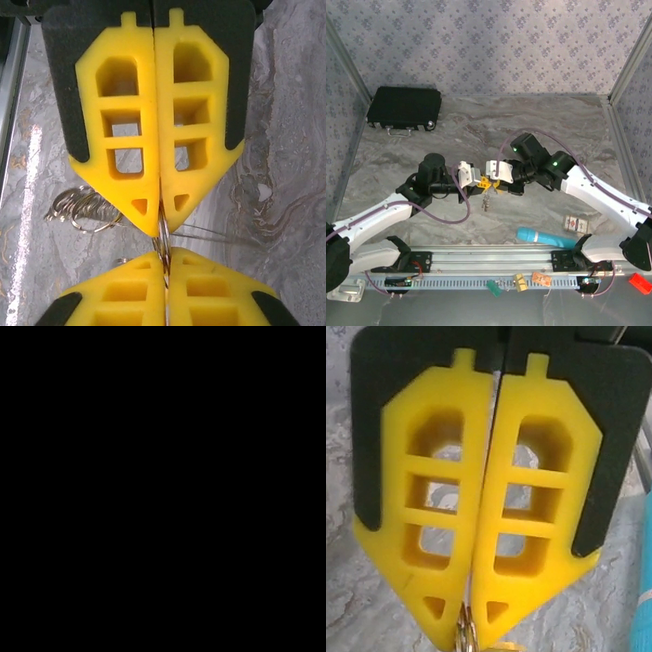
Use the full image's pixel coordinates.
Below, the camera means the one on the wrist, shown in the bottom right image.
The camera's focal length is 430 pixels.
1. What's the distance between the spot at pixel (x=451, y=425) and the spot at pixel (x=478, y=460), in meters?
roughly 0.011 meters
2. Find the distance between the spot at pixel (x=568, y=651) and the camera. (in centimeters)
Depth: 30.8 centimeters.
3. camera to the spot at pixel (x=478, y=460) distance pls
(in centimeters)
The depth is 8.1 centimeters.
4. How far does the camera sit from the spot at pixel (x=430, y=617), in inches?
The camera is 3.6 inches from the spot at pixel (x=430, y=617).
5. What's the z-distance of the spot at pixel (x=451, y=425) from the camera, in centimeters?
8.6 centimeters or so.
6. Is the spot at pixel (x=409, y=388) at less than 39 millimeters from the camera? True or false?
False.
